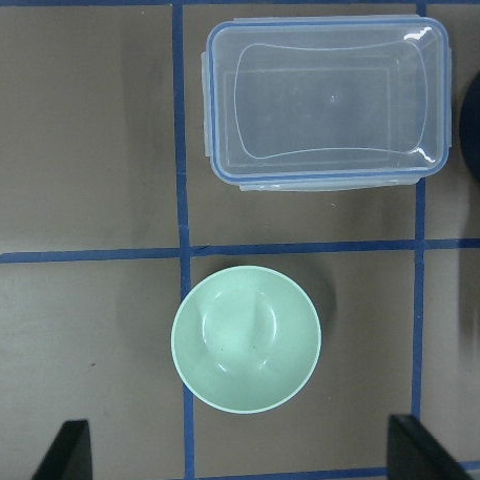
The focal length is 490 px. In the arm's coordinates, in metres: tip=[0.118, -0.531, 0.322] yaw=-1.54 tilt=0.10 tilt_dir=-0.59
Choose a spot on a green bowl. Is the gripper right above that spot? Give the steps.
Green bowl: at (245, 330)
Spot straight below the gripper: (195, 305)
Offset right in the picture: about 0.048 m
Offset up in the picture: about -0.029 m
Picture right, in the arm's axes = (cos(yaw), sin(yaw)) = (cos(-1.54), sin(-1.54)) = (0.031, -1.000)
Picture up, in the arm's axes = (-sin(yaw), cos(yaw)) = (1.000, 0.031)
Move = offset right * picture right + offset up * picture up = 0.048 * (0.031, -1.000) + (-0.029) * (1.000, 0.031) = (-0.028, -0.049) m
Goal = tip + move = (0.118, -0.531) + (-0.028, -0.049) = (0.090, -0.580) m
Length of the move = sqrt((-0.028)^2 + (-0.049)^2) = 0.056 m
Lined up (within 0.02 m)? 0.056 >= 0.02, so no
